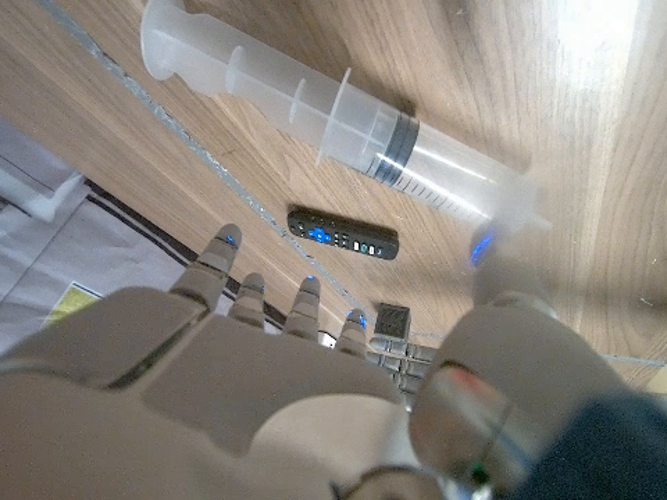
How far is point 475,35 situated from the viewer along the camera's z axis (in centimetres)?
17.7

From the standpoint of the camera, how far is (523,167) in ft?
0.77

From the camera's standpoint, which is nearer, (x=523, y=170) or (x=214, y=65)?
(x=214, y=65)

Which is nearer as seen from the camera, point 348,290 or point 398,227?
point 398,227

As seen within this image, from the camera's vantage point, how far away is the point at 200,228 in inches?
20.05

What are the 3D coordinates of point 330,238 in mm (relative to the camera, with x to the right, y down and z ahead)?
(-3, -13, 372)

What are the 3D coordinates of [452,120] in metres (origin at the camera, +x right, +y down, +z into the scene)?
(0.086, -0.086, 0.223)

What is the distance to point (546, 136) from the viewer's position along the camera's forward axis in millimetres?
211

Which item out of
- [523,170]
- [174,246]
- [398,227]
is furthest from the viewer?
[174,246]

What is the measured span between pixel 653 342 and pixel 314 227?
0.46 meters

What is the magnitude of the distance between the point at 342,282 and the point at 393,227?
0.640 feet

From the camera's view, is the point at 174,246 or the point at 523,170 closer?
the point at 523,170

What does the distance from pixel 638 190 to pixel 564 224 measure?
0.180ft

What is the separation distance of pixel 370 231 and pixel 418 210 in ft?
0.21

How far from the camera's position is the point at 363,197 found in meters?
0.32

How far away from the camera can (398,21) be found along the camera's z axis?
184mm

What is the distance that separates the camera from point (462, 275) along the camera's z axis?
1.285 feet

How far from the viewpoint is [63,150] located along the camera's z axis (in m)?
0.43

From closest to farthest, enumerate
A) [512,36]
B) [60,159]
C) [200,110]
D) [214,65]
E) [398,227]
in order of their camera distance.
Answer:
[512,36] < [214,65] < [200,110] < [398,227] < [60,159]

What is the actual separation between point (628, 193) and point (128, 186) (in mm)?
570

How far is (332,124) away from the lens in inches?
7.96

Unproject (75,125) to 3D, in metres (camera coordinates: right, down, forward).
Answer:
(-0.293, -0.131, 0.376)

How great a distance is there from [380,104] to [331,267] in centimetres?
30.3
